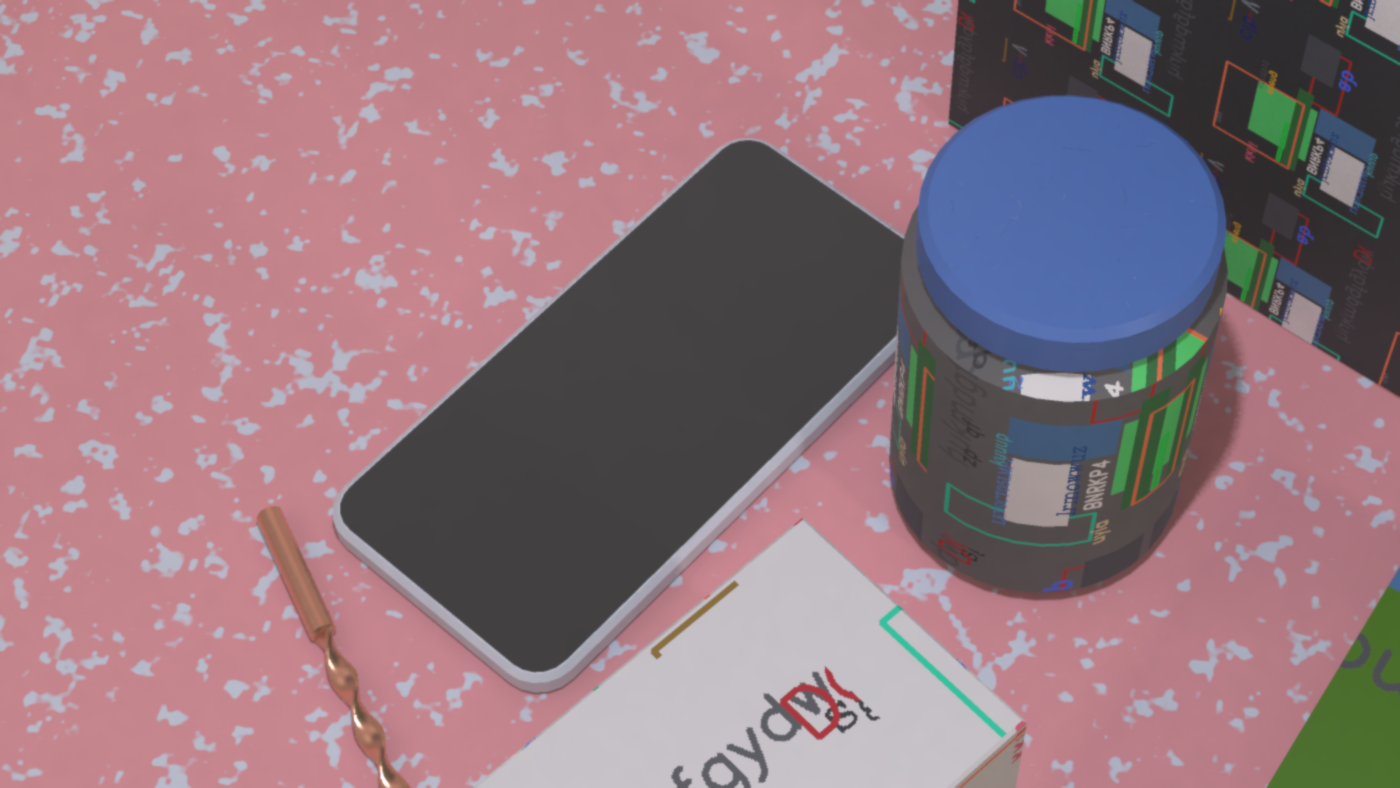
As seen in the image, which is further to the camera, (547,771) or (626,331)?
(626,331)

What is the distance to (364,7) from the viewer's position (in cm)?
74.6

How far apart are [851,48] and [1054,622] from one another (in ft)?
0.60

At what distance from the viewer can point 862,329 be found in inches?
26.52

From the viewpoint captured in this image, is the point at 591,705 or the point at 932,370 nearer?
the point at 591,705

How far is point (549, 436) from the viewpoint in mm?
659

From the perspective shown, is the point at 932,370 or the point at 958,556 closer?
the point at 932,370

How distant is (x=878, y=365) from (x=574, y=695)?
11.4cm

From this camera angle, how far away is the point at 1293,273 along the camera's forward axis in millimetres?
661

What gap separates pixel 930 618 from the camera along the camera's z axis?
639mm

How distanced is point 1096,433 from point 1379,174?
0.10 m

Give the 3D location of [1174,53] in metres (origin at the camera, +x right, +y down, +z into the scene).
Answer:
(0.112, -0.080, 0.632)

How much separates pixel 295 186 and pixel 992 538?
217 mm

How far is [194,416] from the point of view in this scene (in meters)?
0.68

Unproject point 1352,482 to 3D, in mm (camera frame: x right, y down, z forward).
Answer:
(159, 22, 655)

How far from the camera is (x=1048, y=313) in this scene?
552 millimetres

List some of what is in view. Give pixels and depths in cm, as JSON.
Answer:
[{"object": "jar", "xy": [1053, 340], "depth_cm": 55.0}]

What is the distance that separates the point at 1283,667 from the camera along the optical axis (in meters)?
0.63
